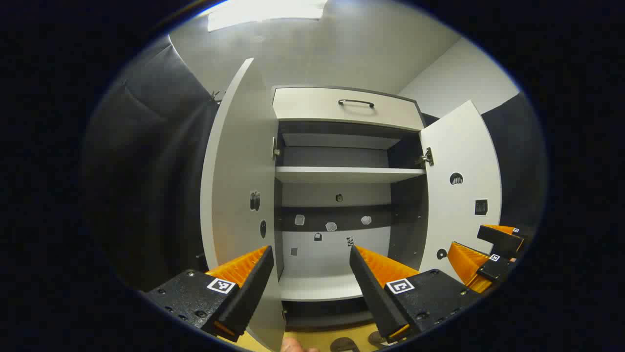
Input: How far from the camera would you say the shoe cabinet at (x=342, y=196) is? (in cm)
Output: 60.3 cm.
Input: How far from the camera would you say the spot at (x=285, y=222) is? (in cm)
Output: 58.7 cm.
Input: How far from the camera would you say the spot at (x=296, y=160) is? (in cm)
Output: 62.7 cm.
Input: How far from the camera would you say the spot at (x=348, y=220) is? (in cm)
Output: 59.5 cm.
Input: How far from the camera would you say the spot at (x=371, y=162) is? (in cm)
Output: 63.7 cm.
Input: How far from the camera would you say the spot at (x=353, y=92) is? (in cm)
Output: 43.3 cm.
